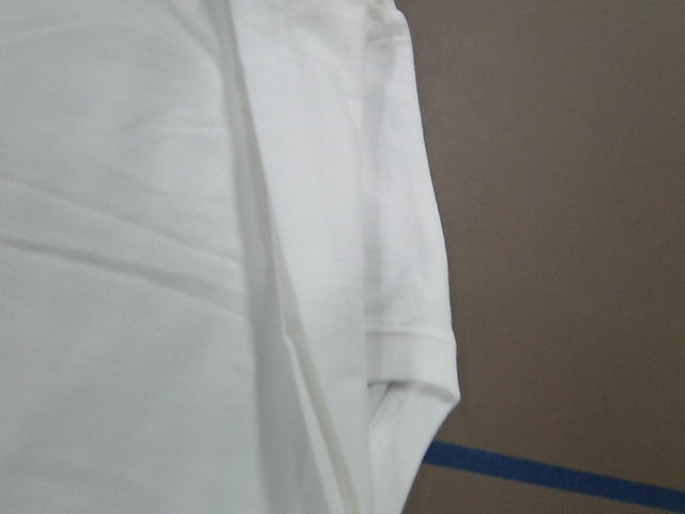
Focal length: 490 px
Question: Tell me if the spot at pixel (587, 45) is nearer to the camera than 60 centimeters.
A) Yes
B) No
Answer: A) Yes

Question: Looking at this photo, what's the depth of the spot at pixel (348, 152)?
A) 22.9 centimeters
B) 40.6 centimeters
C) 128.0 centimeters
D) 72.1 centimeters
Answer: A) 22.9 centimeters

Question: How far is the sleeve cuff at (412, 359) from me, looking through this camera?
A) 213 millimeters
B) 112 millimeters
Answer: A) 213 millimeters

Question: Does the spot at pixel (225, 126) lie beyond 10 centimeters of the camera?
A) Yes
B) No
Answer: A) Yes

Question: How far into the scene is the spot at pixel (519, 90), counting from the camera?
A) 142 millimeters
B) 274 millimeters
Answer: B) 274 millimeters

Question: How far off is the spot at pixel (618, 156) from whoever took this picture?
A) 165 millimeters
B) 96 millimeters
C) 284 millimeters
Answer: C) 284 millimeters

